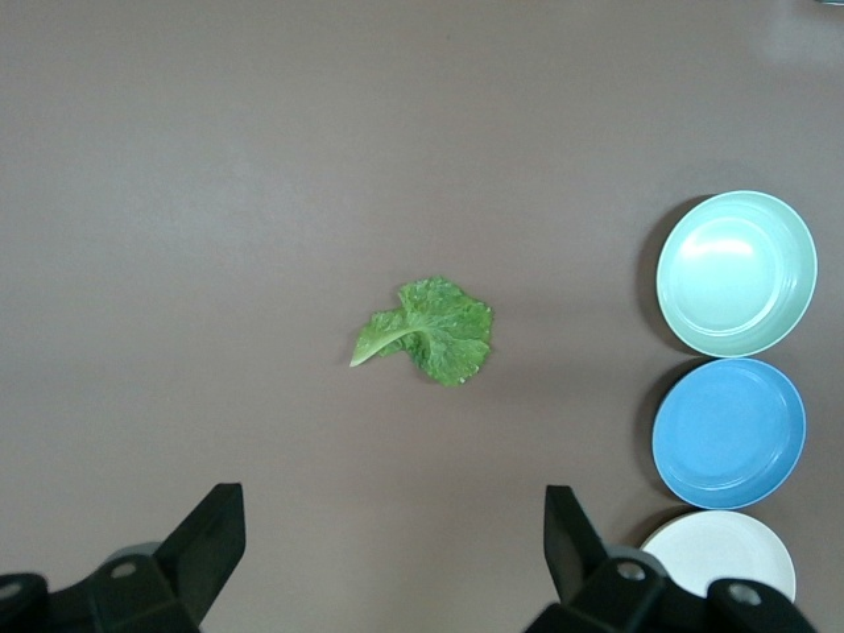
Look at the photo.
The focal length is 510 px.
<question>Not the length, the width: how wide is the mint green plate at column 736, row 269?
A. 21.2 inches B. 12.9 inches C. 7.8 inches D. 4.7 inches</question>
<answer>C.</answer>
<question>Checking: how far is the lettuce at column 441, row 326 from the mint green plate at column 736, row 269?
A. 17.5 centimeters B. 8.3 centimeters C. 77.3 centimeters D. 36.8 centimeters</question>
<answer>D.</answer>
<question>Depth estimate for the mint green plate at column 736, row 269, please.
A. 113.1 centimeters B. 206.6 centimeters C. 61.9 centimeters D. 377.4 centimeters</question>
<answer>C.</answer>
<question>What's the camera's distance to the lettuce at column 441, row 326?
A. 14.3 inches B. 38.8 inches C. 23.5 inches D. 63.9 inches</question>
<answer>C.</answer>
